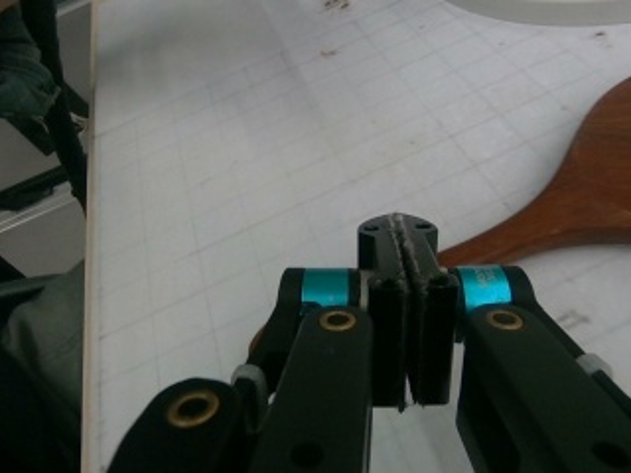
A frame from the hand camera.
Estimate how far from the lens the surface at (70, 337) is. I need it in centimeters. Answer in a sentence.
In camera coordinates, the surface at (70, 337) has a depth of 29 centimeters.
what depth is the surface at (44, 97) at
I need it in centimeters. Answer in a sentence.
The estimated depth of the surface at (44, 97) from the camera is 30 centimeters.
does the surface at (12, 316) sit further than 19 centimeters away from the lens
yes
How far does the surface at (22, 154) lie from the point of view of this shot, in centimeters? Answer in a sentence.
The range from the camera to the surface at (22, 154) is 158 centimeters.
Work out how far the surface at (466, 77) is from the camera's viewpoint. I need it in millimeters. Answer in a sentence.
Along the camera's viewing axis, the surface at (466, 77) is 199 millimeters out.
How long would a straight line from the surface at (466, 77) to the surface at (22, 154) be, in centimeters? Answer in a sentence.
Going straight from the surface at (466, 77) to the surface at (22, 154) covers 178 centimeters.
